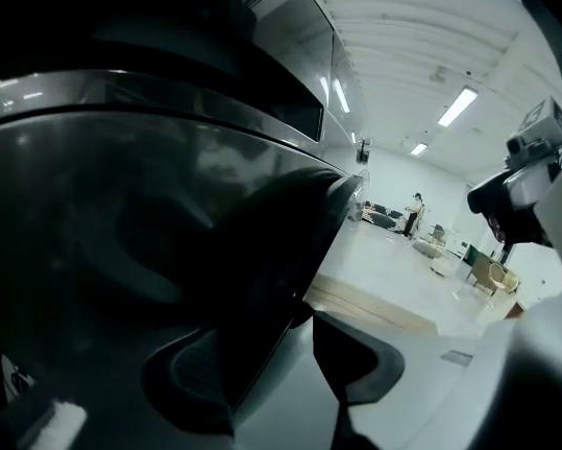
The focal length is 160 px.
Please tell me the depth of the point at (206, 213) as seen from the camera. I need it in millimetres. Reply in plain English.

Approximately 73 mm.

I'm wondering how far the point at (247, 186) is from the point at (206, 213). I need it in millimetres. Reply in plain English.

Around 26 mm, point to point.

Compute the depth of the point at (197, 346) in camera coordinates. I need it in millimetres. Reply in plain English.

Close to 49 mm.

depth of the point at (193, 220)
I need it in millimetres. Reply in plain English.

About 70 mm.

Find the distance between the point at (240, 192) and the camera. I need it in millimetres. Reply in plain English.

Maybe 85 mm.

